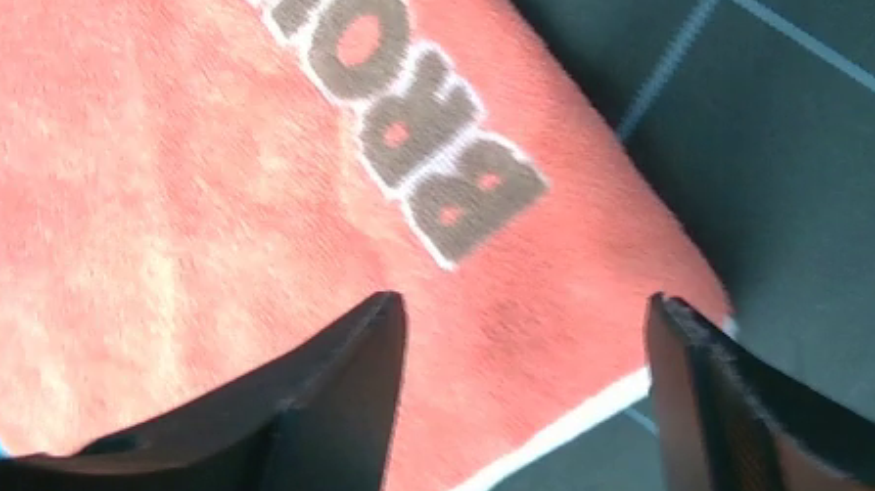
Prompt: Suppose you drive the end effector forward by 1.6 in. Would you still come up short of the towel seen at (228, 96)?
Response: Yep.

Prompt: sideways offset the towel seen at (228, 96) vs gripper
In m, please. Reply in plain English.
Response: Seen from the wrist camera, the towel seen at (228, 96) is offset from the fingertips by 0.084 m to the left.

